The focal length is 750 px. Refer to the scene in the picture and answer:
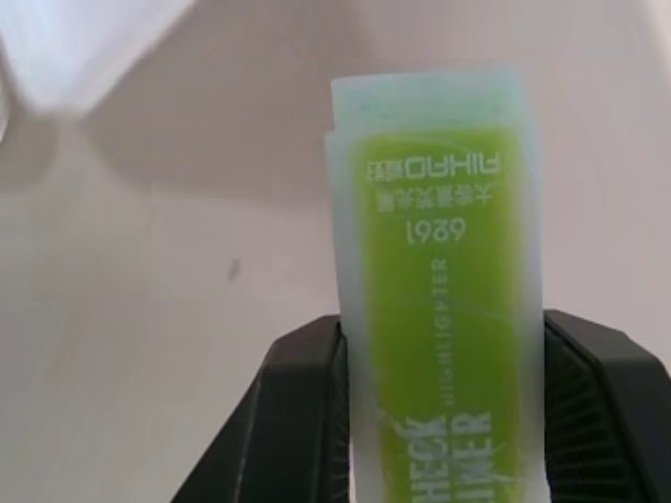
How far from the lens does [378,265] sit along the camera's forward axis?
3.48 inches

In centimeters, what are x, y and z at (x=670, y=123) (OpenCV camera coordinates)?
(12.3, -4.7, 26.6)

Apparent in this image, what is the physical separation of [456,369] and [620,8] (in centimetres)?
22.4

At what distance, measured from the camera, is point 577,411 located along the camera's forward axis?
0.08 meters

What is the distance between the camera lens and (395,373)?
0.288 ft

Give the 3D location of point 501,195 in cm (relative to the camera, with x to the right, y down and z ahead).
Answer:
(2.0, -0.7, 8.7)

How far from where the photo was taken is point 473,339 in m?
0.09

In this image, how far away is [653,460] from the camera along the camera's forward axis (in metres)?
0.06

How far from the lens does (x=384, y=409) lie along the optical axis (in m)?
0.09

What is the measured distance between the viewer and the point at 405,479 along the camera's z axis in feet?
0.29

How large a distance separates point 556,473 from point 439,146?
0.04m

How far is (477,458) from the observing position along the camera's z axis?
87 millimetres

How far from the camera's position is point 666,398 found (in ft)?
0.23

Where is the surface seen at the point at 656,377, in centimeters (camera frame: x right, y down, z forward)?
(3.2, 1.3, 7.2)

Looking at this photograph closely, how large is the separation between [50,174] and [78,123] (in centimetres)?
1.4

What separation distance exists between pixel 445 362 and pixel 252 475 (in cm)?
3.0
